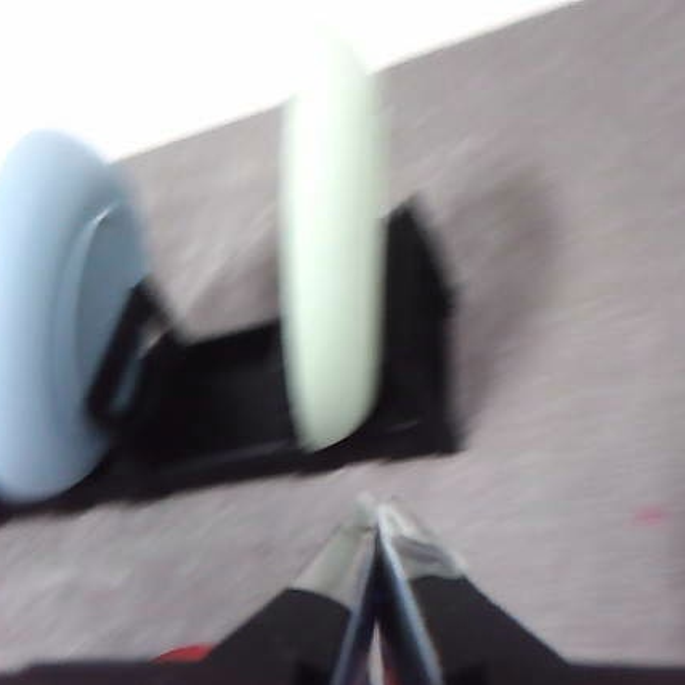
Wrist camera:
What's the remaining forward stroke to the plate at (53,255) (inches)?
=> 8
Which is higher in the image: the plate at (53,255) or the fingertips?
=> The plate at (53,255).
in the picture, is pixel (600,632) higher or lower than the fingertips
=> Lower.
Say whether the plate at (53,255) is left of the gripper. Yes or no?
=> Yes.
